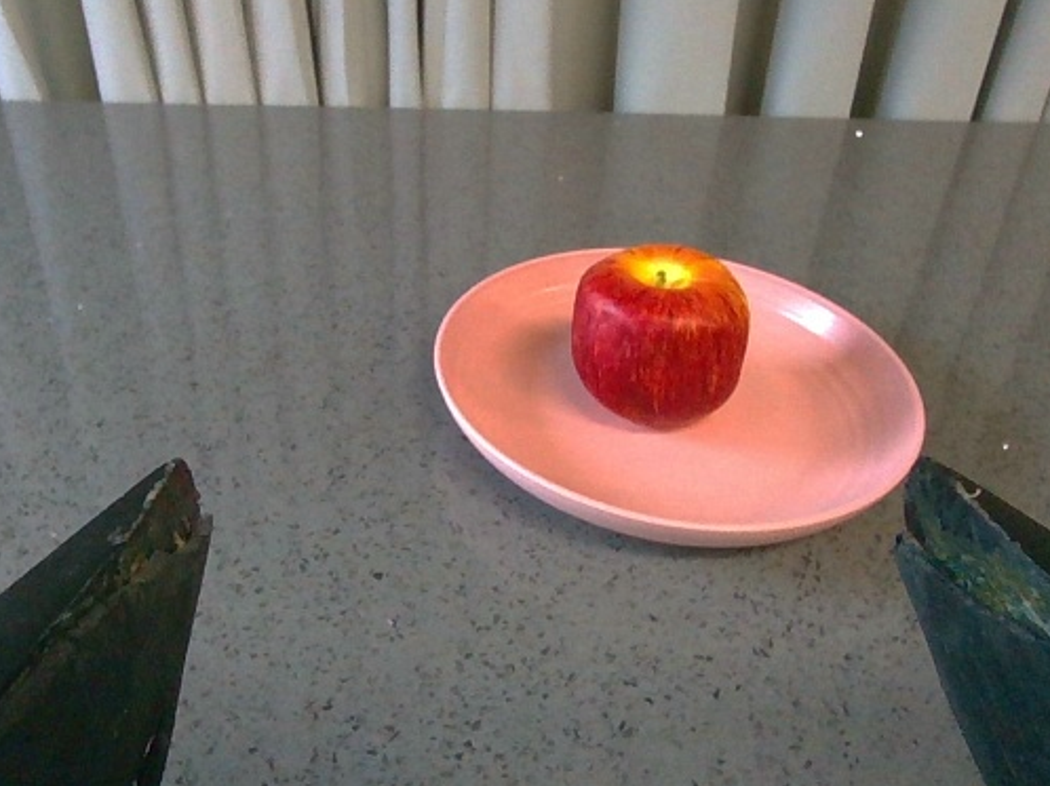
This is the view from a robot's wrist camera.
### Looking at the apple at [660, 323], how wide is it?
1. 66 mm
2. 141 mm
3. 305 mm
1

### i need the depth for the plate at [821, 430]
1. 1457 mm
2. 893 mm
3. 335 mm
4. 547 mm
3

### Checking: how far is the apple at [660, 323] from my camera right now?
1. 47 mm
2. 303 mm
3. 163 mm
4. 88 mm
2

